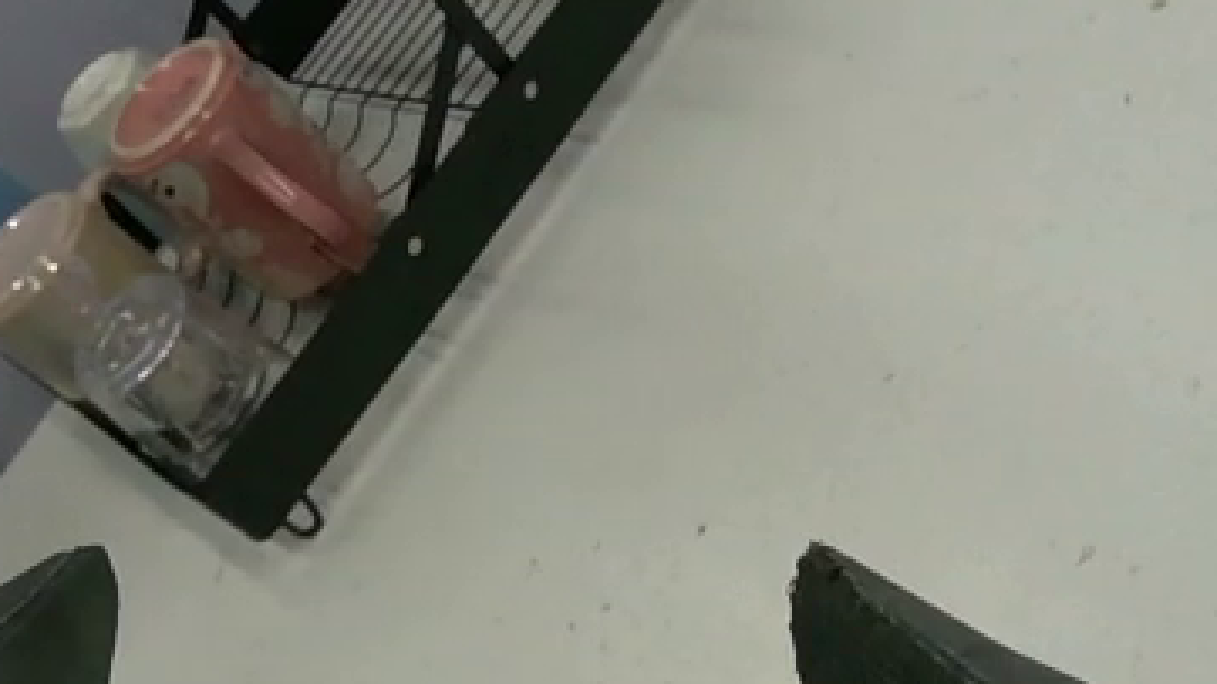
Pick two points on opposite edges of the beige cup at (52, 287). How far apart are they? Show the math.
Physical size ≈ 8.5 cm
Edge pixels: (7, 354), (105, 209)
Size in the image = √((105 − 7)² + (354 − 209)²) = 175 px
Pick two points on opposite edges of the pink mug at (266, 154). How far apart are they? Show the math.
Physical size ≈ 7.6 cm
Edge pixels: (202, 232), (302, 113)
Size in the image = √((302 − 202)² + (232 − 113)²) = 155 px
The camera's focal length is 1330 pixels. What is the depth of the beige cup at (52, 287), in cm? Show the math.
Distance from the camera = focal length × physical size ÷ size in the image = 1330 × 8.5 ÷ 175 = 64.6 cm
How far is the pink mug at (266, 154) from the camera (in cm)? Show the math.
Distance from the camera = focal length × physical size ÷ size in the image = 1330 × 7.6 ÷ 155 = 65.2 cm
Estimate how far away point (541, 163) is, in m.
0.642
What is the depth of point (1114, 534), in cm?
39.8
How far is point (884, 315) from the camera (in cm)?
49.6
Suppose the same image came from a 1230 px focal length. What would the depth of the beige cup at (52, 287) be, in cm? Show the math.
Distance from the camera = focal length × physical size ÷ size in the image = 1230 × 8.5 ÷ 175 = 59.7 cm
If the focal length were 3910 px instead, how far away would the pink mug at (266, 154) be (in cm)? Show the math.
Distance from the camera = focal length × physical size ÷ size in the image = 3910 × 7.6 ÷ 155 = 191.7 cm
